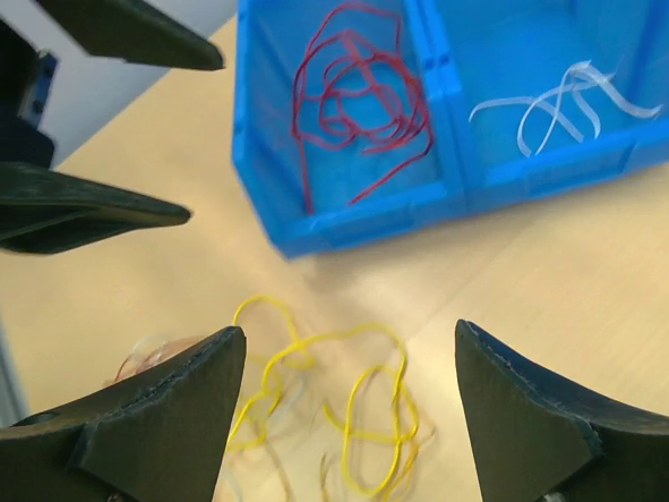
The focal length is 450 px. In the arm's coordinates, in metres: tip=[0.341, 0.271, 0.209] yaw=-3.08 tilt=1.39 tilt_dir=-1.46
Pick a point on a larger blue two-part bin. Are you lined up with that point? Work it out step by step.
Larger blue two-part bin: at (512, 48)
Going straight down, the gripper lands at: (434, 430)
Gap right in the image ≈ 0.105 m
Gap up in the image ≈ 0.332 m
Image right, in the arm's axes = (cos(yaw), sin(yaw)) = (cos(-3.08), sin(-3.08)) = (-0.998, -0.062)
Image up, in the arm's axes = (-sin(yaw), cos(yaw)) = (0.062, -0.998)
Move = gap right × image right + gap up × image up = 0.105 × (-0.998, -0.062) + 0.332 × (0.062, -0.998) = (-0.084, -0.338) m
New position = tip + move = (0.341, 0.271) + (-0.084, -0.338) = (0.257, -0.067) m
Distance to move = √((-0.084)² + (-0.338)²) = 0.348 m
Lined up (within 0.02 m)? 0.348 ≥ 0.02, so no
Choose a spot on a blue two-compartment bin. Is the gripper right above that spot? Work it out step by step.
Blue two-compartment bin: at (473, 51)
Going straight down, the gripper lands at: (434, 430)
Gap right in the image ≈ 0.070 m
Gap up in the image ≈ 0.341 m
Image right, in the arm's axes = (cos(yaw), sin(yaw)) = (cos(-3.08), sin(-3.08)) = (-0.998, -0.062)
Image up, in the arm's axes = (-sin(yaw), cos(yaw)) = (0.062, -0.998)
Move = gap right × image right + gap up × image up = 0.070 × (-0.998, -0.062) + 0.341 × (0.062, -0.998) = (-0.049, -0.345) m
New position = tip + move = (0.341, 0.271) + (-0.049, -0.345) = (0.292, -0.074) m
Distance to move = √((-0.049)² + (-0.345)²) = 0.348 m
Lined up (within 0.02 m)? 0.348 ≥ 0.02, so no
